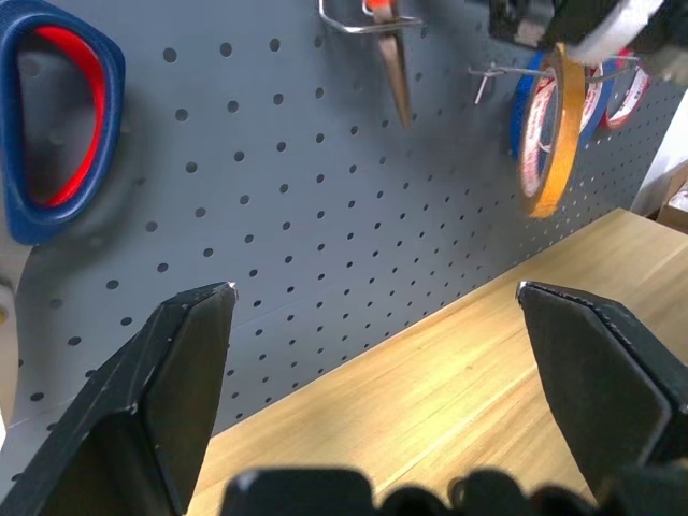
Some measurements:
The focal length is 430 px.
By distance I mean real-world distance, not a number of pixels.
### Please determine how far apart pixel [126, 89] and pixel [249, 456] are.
24.3 centimetres

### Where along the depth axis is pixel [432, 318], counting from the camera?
40.7 centimetres

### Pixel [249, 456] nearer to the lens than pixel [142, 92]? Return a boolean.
false

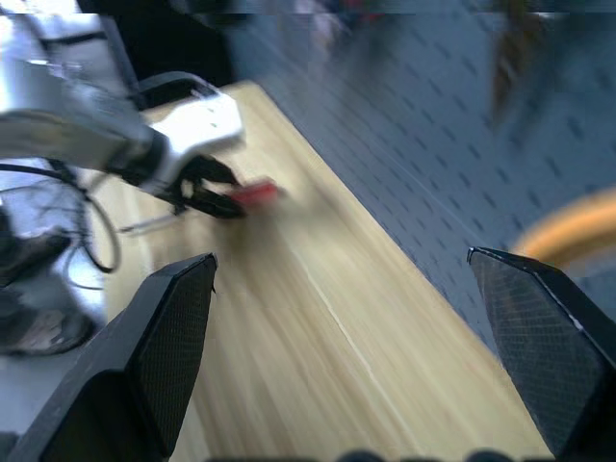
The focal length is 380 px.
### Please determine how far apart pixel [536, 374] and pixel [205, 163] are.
34.2 centimetres

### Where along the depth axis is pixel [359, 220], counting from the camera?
41.6 centimetres

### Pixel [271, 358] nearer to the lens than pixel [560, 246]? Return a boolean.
false

